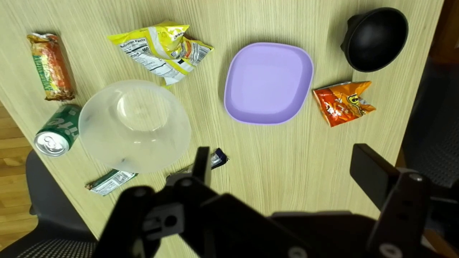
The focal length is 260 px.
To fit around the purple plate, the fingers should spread 7.2 in.
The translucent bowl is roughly 7.9 in across.
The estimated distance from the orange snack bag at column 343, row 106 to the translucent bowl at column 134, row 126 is 18.6 in.
